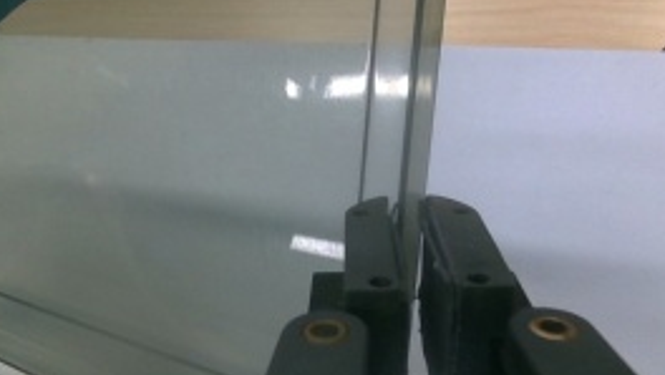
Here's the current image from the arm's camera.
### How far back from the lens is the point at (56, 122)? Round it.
Estimated at 0.17 m.

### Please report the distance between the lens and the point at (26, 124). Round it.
That's 0.18 m.

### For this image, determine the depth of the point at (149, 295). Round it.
0.16 m from the camera.

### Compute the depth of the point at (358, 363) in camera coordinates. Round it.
That's 0.06 m.

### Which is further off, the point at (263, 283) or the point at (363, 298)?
The more distant is the point at (263, 283).

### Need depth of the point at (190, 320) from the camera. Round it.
Depth: 0.15 m.

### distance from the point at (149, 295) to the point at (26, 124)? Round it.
0.07 m or so.

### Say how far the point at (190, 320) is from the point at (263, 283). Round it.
approx 0.03 m

